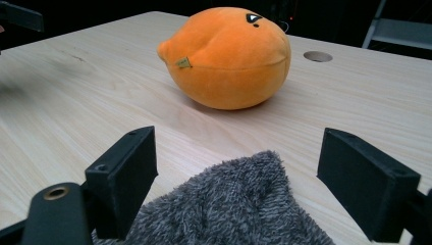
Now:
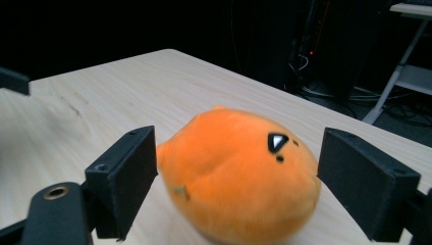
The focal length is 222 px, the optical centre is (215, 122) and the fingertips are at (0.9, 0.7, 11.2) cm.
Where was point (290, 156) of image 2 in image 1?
[263, 24]
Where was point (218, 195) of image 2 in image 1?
[213, 57]
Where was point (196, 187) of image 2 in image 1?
[196, 57]
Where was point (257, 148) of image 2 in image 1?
[238, 21]
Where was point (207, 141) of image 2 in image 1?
[199, 23]
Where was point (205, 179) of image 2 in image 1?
[202, 50]
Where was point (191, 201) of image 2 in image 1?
[193, 68]
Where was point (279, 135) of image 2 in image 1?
[255, 15]
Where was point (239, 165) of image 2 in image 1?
[226, 33]
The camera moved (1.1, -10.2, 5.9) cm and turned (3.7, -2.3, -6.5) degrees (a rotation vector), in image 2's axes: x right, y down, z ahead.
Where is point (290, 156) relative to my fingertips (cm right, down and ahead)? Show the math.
Same point in image 1: (263, 24)
Lens distortion: small
With the camera's turn undone = (263, 24) rotated by (-3.7, 2.3, 6.5) degrees = (281, 46)
Disparity in y = 46 - 156 = -110 px
Pixels from centre = 46 - 122 = -76 px
Depth = (focal length · move down - pixels from centre · move ahead) / disparity = (222 · (-10.2) - (-76) · 5.9) / (-110) = (-2264.4 - (-448.4)) / (-110) = -1816 / (-110) = 16.5 cm
Right of the camera = (x - centre x) · depth / focal length = (290 - 215) · 16.5 / 222 = 5.6 cm
Down from the camera = (y - centre y) · depth / focal length = (156 - 122) · 16.5 / 222 = 2.5 cm
From the fingertips = (right, down, depth) - fingertips = (5.6, 2.5, 16.5) - (0.9, 0.7, 11.2) = (4.7, 1.8, 5.3) cm
Would the fingertips close on that exact spot? no
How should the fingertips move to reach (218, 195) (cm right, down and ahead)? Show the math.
Same point in image 1: (213, 57)
Lens distortion: small
With the camera's turn undone = (213, 57) rotated by (-3.7, 2.3, 6.5) degrees = (228, 73)
Disparity in y = 73 - 195 = -122 px
Pixels from centre = 73 - 122 = -49 px
Depth = (focal length · move down - pixels from centre · move ahead) / disparity = (222 · (-10.2) - (-49) · 5.9) / (-122) = (-2264.4 - (-289.1)) / (-122) = -1975.3 / (-122) = 16.2 cm
Right of the camera = (x - centre x) · depth / focal length = (218 - 215) · 16.2 / 222 = 0.2 cm
Down from the camera = (y - centre y) · depth / focal length = (195 - 122) · 16.2 / 222 = 5.3 cm
From the fingertips = (right, down, depth) - fingertips = (0.2, 5.3, 16.2) - (0.9, 0.7, 11.2) = (-0.7, 4.6, 5.0) cm
Would the fingertips close on that exact spot? no
